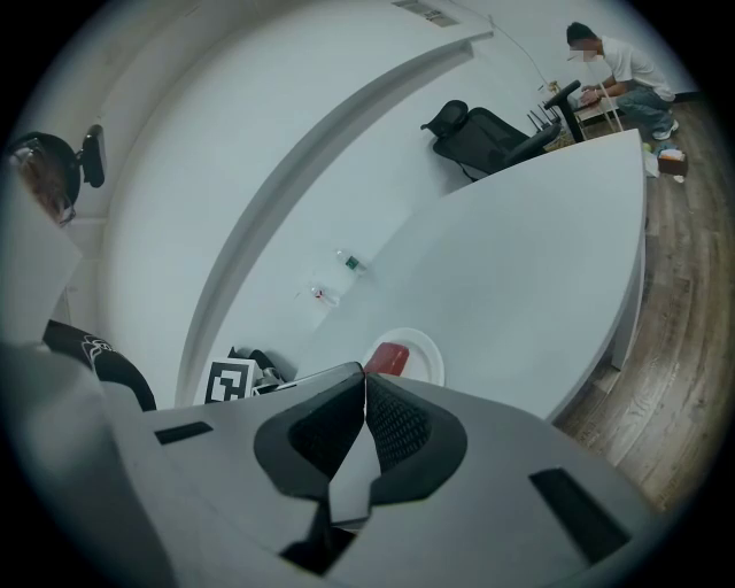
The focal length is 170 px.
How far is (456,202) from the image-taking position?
462mm

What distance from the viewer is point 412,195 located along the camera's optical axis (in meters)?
0.953

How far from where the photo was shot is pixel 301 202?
2.958 ft

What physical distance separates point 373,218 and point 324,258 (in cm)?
37.1

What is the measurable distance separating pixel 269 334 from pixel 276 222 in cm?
73.1

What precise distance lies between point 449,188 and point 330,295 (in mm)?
1021

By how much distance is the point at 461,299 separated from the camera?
0.214 m

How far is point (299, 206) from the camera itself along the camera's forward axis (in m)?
0.905

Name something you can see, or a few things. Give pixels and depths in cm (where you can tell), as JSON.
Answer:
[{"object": "meat", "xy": [391, 357]}, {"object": "plate", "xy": [425, 360], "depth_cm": 18.5}]

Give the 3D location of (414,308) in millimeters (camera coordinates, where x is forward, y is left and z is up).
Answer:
(301, -82, -31)

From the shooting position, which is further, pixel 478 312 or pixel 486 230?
pixel 486 230

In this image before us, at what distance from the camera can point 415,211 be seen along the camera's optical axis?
977 millimetres

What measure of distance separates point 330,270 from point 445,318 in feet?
2.862

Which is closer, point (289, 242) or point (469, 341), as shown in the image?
point (469, 341)

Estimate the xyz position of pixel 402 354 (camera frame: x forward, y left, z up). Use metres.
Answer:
(0.212, -0.044, -0.081)

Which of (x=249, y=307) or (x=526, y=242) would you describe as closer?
(x=526, y=242)

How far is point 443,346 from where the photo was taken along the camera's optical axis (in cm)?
18.7

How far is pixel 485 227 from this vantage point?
0.857 feet
